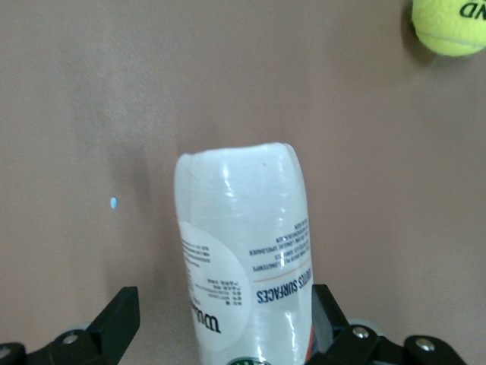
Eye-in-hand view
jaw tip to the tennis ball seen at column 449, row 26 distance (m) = 0.217
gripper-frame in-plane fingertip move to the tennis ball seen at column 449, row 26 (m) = right 0.143, up 0.157
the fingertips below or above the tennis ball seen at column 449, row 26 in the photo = below
